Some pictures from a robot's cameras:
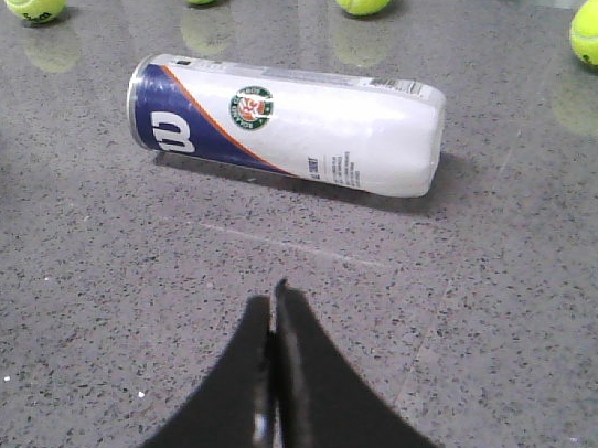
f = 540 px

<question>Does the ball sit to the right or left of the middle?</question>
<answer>Right</answer>
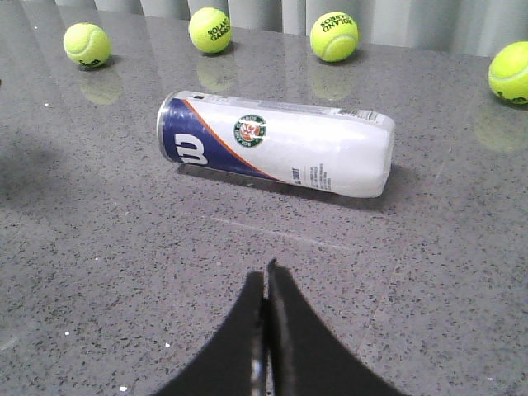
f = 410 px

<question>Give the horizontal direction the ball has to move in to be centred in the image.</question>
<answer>Left</answer>
